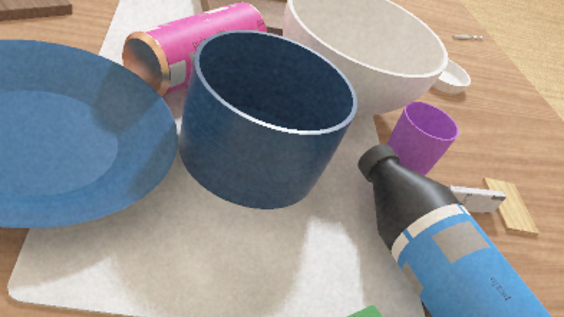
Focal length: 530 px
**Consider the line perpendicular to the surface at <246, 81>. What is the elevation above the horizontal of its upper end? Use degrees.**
3 degrees

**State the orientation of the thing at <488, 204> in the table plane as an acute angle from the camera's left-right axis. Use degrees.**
11 degrees

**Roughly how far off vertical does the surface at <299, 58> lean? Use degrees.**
0 degrees

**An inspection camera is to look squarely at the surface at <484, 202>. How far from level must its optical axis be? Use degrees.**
1 degree

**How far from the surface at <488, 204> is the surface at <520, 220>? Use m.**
0.038 metres

